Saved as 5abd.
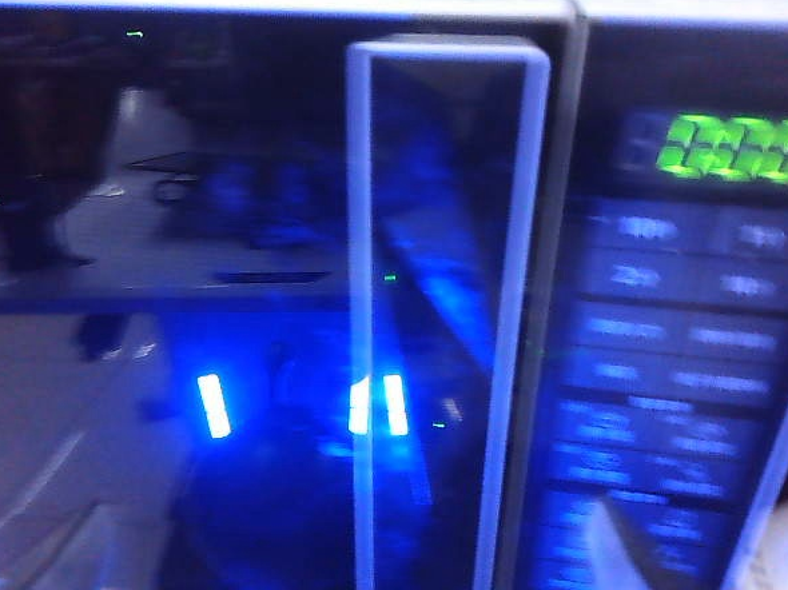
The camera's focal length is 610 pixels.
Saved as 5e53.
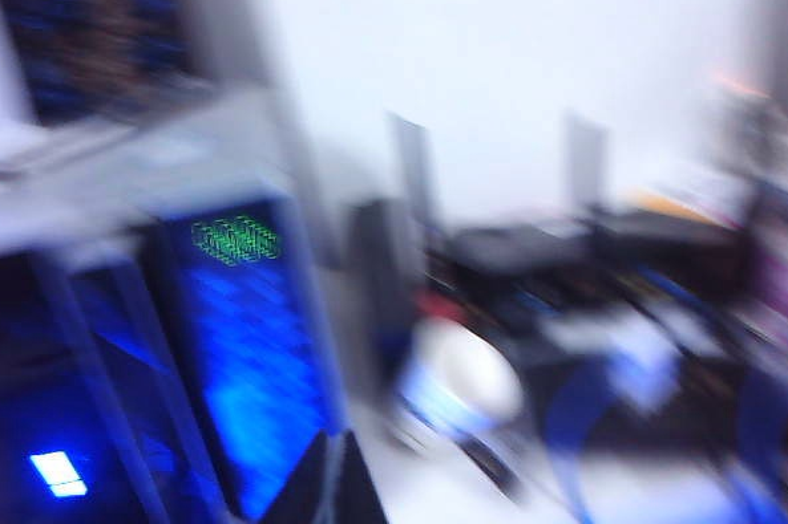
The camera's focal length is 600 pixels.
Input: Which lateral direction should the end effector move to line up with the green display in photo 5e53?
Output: left
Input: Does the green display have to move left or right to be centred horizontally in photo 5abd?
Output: left
